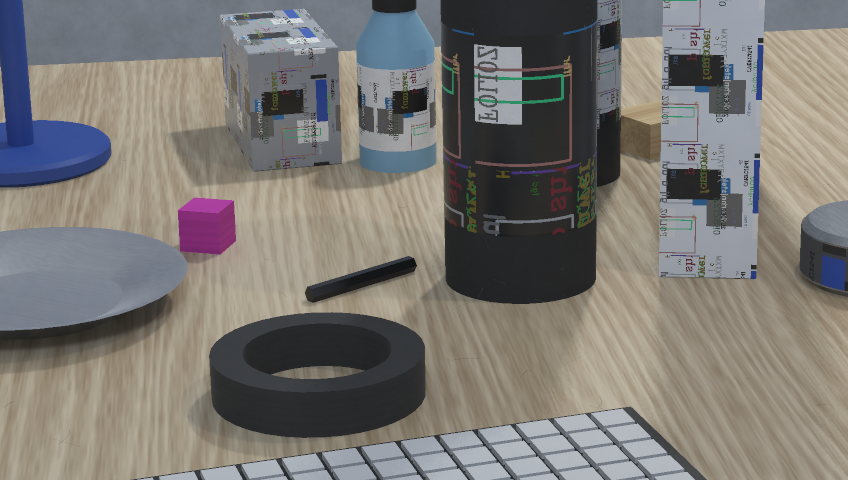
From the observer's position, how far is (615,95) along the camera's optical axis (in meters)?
1.431

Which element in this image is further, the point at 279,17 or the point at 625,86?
the point at 625,86

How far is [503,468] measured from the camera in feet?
3.231

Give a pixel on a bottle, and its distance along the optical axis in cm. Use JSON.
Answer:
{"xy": [396, 90], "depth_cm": 145.8}

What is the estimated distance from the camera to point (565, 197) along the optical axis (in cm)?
122.0

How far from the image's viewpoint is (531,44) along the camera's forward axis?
3.887ft

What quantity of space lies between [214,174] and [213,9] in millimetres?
2378

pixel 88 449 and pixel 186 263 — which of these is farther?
pixel 186 263

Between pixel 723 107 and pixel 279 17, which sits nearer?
pixel 723 107

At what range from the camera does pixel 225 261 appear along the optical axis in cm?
131.2

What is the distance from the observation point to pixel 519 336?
3.889 ft

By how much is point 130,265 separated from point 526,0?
0.943 feet

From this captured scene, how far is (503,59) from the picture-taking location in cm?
118.8

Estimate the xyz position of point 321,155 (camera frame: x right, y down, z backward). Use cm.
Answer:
(-7.0, -5.8, -149.3)

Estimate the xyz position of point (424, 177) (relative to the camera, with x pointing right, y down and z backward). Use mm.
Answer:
(0, -42, -1466)

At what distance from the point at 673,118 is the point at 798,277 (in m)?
0.121

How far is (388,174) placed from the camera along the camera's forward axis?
1474mm

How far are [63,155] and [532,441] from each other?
57.6 cm
